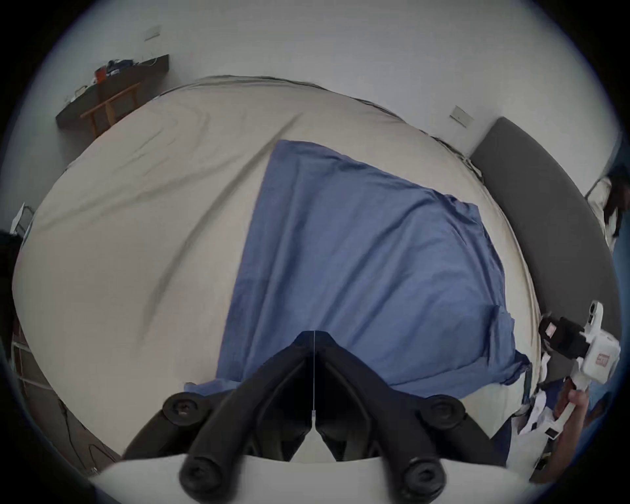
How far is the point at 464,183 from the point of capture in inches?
24.84

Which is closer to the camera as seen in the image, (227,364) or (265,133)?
(227,364)

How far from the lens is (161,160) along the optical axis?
263 millimetres

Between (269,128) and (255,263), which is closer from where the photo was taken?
(255,263)

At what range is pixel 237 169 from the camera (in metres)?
0.291

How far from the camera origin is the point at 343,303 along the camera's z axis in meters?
0.222

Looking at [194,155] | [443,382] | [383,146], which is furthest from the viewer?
[383,146]

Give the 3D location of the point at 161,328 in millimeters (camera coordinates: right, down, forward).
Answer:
(-167, 83, 146)

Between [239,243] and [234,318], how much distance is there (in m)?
0.093

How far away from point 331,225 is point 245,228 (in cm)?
12.4

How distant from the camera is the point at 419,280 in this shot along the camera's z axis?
0.274 metres

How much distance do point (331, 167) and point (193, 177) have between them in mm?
268

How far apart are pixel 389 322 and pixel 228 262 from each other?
0.218 metres

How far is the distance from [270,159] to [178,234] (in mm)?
220

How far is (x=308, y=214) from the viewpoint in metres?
0.278

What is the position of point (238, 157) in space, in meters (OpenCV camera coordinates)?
(-0.148, -0.183, 0.309)

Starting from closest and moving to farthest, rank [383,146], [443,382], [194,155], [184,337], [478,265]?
1. [184,337]
2. [443,382]
3. [194,155]
4. [478,265]
5. [383,146]

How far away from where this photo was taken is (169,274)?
6.99 inches

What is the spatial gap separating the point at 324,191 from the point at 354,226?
8.2 centimetres

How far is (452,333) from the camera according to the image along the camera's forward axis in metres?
0.241

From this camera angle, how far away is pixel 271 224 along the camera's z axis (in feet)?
0.823

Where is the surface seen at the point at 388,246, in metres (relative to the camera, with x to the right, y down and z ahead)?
(0.119, -0.010, 0.290)

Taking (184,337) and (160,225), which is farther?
(160,225)
